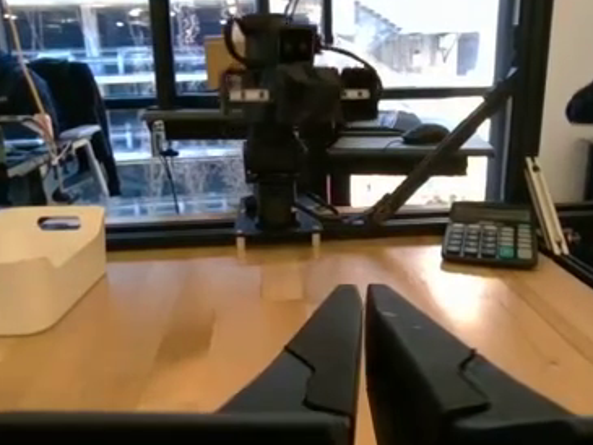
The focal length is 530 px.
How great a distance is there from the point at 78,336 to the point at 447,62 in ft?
11.569

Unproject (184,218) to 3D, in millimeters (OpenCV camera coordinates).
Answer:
(-177, -6, 843)

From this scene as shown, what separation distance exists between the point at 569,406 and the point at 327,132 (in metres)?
0.832

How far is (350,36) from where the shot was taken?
351.3 cm

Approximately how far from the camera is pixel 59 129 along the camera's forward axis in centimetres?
260.6

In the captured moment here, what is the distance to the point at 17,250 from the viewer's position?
673 millimetres

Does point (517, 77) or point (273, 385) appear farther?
point (517, 77)

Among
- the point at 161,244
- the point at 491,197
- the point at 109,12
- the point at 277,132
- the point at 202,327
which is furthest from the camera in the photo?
the point at 109,12

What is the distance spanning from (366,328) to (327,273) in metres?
0.571

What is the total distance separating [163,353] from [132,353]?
0.029 meters

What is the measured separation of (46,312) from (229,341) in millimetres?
189

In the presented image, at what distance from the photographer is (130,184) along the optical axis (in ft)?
11.283

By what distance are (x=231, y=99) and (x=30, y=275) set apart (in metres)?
0.262

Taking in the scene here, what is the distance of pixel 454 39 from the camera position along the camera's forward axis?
3544 millimetres

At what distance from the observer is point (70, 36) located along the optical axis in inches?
127.91

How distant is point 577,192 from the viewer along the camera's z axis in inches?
137.56

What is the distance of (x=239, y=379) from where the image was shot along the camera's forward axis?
1.457 ft

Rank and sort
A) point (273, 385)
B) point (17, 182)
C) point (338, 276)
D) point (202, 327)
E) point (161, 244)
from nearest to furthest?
point (273, 385) < point (202, 327) < point (338, 276) < point (161, 244) < point (17, 182)

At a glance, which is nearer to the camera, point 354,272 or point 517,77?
point 354,272

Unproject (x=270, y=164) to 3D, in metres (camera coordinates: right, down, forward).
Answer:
(-0.035, -0.079, 0.723)

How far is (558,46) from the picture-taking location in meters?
3.171

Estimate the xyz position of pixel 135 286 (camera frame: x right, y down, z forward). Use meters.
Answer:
(-0.192, 0.077, 0.638)
